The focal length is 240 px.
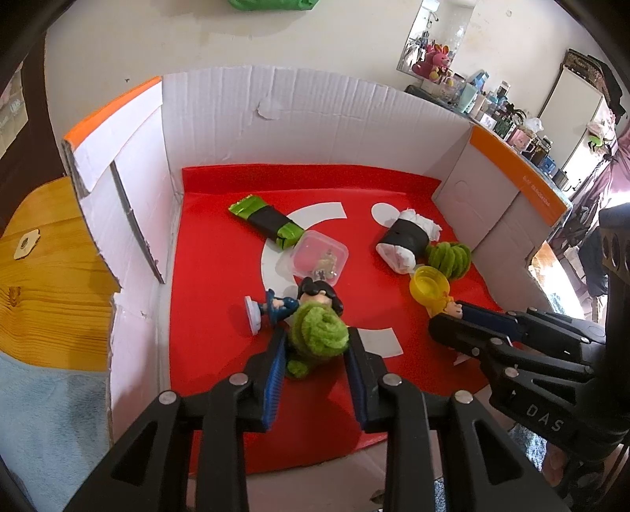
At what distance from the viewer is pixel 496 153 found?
0.513 ft

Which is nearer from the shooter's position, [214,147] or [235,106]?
[235,106]

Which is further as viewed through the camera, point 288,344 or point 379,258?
point 379,258

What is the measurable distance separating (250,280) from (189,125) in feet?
0.396

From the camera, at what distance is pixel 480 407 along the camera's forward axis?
57 mm

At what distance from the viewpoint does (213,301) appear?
0.134m

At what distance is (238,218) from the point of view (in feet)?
0.570

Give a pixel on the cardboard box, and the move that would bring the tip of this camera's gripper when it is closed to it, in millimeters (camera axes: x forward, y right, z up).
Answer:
(276, 118), offset (19, -29, 148)

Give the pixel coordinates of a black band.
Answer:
[406,236]

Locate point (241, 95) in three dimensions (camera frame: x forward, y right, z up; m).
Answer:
(0.127, -0.051, 0.122)

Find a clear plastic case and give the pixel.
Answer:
(317, 258)

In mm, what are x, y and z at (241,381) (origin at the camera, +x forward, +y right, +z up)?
(76, -26, -38)

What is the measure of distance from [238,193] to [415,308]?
0.544 feet

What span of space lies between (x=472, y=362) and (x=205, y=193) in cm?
24.4

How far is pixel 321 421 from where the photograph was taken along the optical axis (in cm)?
10.6

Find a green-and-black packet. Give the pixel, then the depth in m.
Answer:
(268, 223), 0.163 m

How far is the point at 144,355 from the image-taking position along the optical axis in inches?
3.62

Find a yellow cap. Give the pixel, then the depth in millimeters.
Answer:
[429,286], 163 millimeters

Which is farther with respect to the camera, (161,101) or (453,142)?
(453,142)

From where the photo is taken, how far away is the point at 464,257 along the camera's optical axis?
6.58 inches

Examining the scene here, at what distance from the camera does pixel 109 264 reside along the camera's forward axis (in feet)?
0.237

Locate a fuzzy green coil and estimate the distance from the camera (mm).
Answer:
(318, 330), 100 mm

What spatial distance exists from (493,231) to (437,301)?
10.6cm
